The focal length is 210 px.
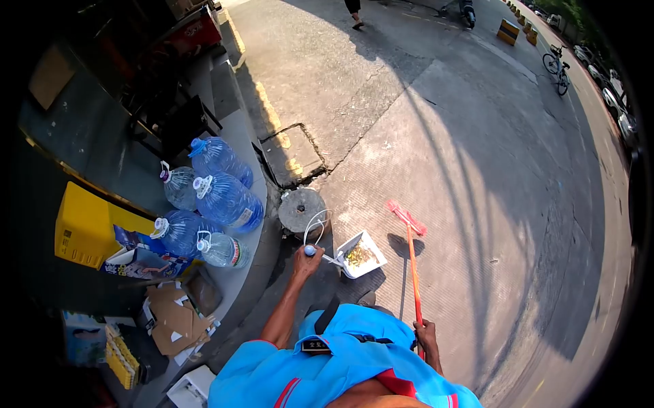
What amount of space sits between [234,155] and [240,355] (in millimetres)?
1030

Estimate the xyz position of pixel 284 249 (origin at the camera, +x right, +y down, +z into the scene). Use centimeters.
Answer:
(-31.4, 37.7, 153.5)

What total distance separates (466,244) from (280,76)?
245.0cm

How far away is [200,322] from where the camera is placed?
0.976 meters

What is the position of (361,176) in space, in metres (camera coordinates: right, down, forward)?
(0.274, -0.179, 1.578)

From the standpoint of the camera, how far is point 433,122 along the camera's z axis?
166.3 cm

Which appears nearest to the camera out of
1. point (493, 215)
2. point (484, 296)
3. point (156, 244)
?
point (156, 244)

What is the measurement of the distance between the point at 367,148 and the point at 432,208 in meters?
0.707

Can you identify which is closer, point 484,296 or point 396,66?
point 484,296

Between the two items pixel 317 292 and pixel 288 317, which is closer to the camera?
pixel 288 317

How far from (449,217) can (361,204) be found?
0.692 meters

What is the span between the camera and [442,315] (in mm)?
1133

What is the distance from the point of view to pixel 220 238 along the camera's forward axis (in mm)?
914

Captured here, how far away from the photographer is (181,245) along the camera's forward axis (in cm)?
89.2

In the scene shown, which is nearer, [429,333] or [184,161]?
[429,333]

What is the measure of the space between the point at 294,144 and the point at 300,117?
0.310 metres

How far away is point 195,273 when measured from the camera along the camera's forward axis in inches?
41.06

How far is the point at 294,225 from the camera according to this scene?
1.161m

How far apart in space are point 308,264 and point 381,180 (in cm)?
111.8

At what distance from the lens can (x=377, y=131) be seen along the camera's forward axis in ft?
5.630

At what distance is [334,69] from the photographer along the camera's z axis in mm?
2009

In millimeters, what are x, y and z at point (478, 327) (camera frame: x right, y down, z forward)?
(1124, 948, 1015)

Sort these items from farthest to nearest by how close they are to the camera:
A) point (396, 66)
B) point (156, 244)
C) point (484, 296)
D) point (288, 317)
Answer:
1. point (396, 66)
2. point (484, 296)
3. point (156, 244)
4. point (288, 317)
